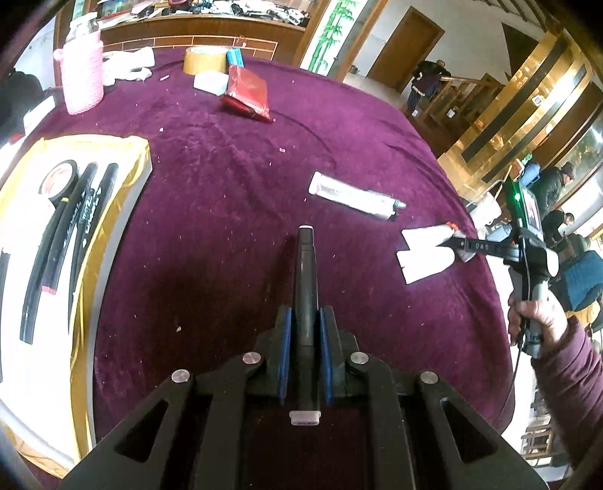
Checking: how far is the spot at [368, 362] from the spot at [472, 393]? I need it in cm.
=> 28.0 cm
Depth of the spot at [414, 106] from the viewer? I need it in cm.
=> 241.3 cm
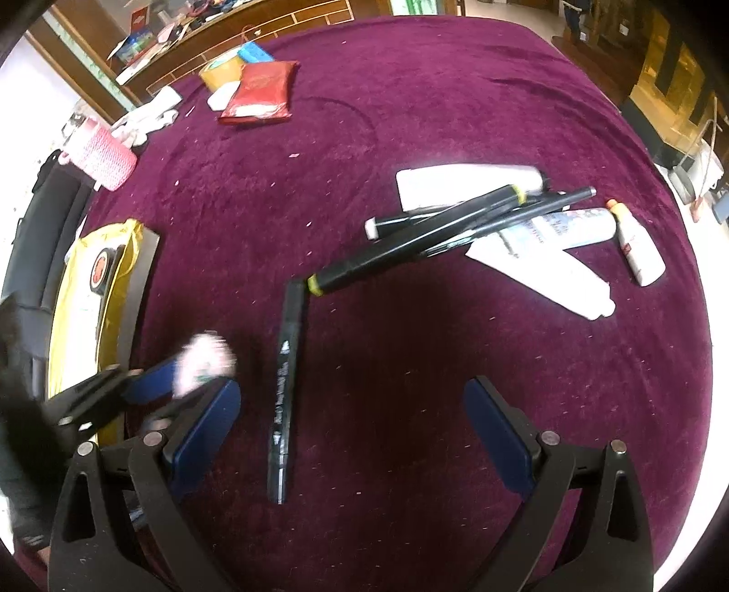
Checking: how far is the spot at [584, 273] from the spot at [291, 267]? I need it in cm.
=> 19.9 cm
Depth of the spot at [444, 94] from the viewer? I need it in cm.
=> 22.4 cm
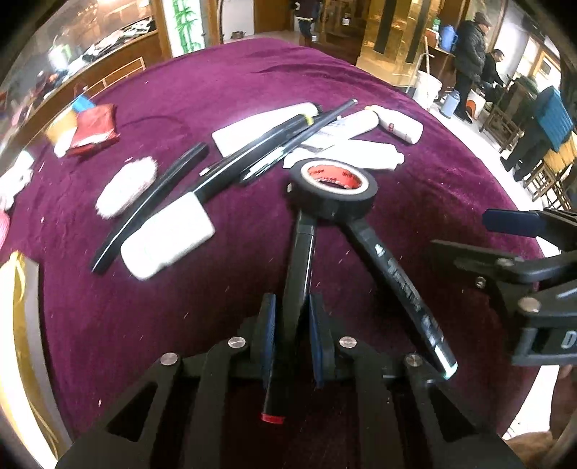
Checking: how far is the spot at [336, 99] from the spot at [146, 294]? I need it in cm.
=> 30.2 cm
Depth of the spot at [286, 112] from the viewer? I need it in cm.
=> 18.5 cm
